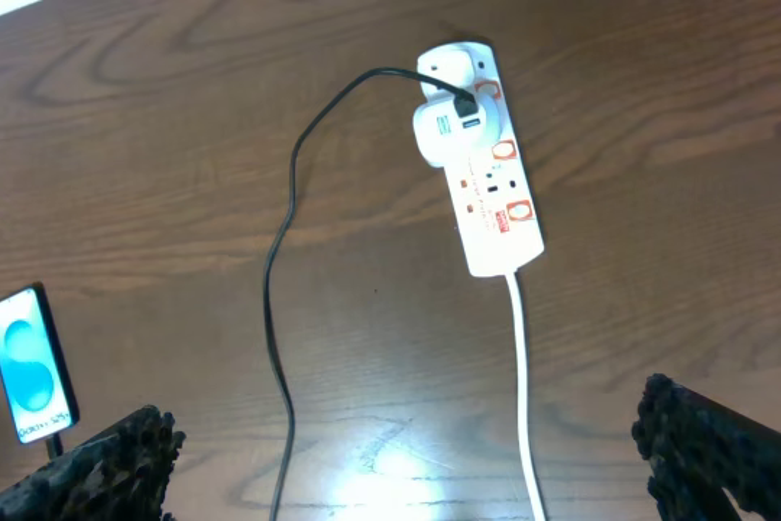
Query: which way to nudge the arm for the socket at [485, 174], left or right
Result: Right.
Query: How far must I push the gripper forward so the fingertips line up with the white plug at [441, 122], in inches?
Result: 12.4 inches.
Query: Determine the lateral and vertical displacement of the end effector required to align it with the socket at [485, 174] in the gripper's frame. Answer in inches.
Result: 3.2 inches right, 1.2 inches down.
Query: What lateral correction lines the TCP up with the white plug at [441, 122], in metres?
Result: 0.043 metres right.
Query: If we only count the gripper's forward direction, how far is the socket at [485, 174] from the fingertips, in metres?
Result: 0.323 metres.
